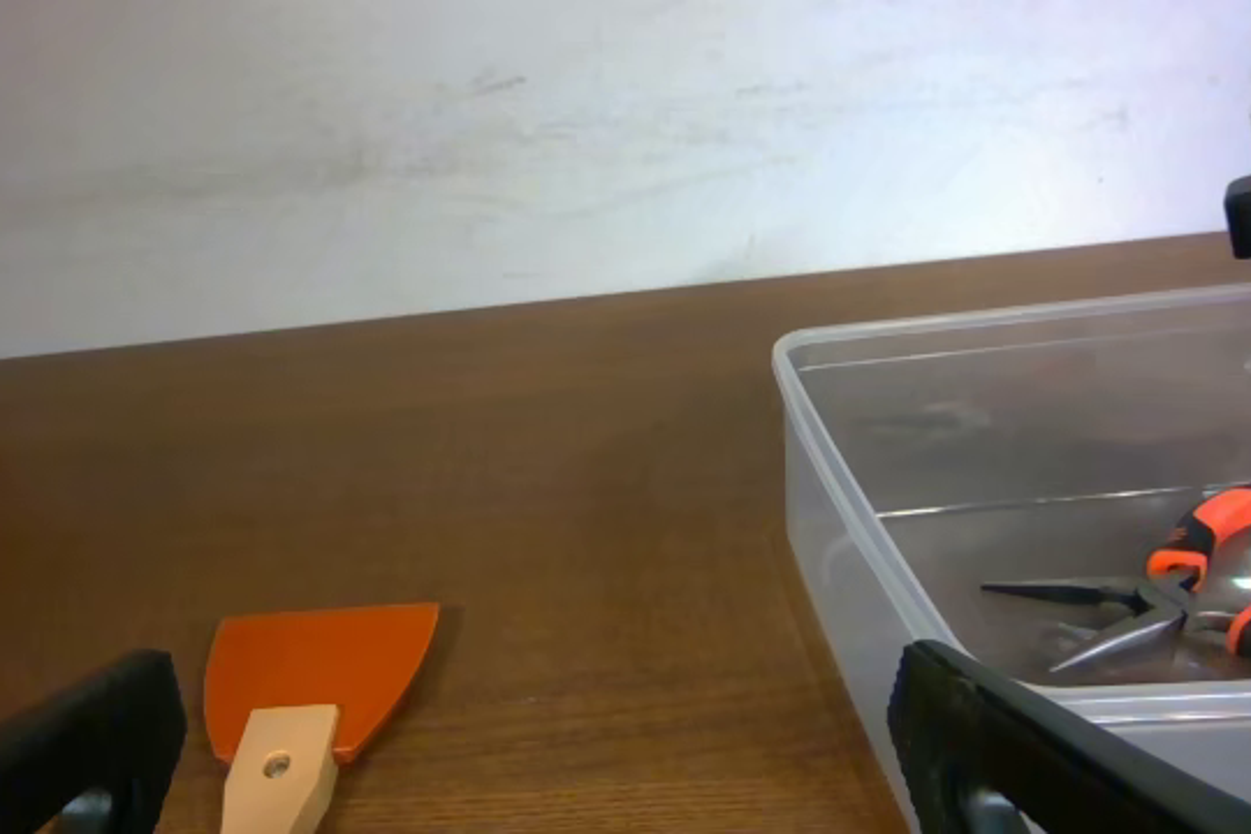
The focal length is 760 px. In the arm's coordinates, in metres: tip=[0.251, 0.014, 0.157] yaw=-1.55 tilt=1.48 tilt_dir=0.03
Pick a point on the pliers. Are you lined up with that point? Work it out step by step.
Pliers: at (1154, 594)
Going straight down, the gripper lands: below the picture
Gap right in the picture: about 0.217 m
Gap up in the picture: about 0.144 m
Picture right, in the arm's axes = (cos(yaw), sin(yaw)) = (cos(-1.55), sin(-1.55)) = (0.021, -1.000)
Picture up, in the arm's axes = (-sin(yaw), cos(yaw)) = (1.000, 0.021)
Move = gap right * picture right + gap up * picture up = 0.217 * (0.021, -1.000) + 0.144 * (1.000, 0.021) = (0.149, -0.214) m
Goal = tip + move = (0.251, 0.014) + (0.149, -0.214) = (0.400, -0.200) m
Length of the move = sqrt(0.149^2 + (-0.214)^2) = 0.261 m
Lined up (within 0.02 m)? 0.261 >= 0.02, so no
